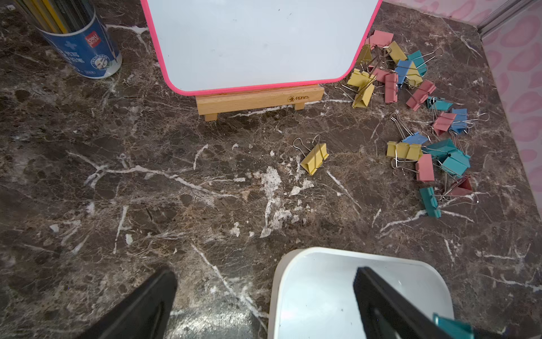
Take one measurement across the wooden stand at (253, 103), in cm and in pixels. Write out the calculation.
True size ≈ 18.5 cm
Edges: (198, 109), (322, 96)
Size in pixels = √((322 − 198)² + (109 − 96)²) = 125 px
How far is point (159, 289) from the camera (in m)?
0.079
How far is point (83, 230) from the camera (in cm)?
23.3
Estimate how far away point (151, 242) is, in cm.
24.7
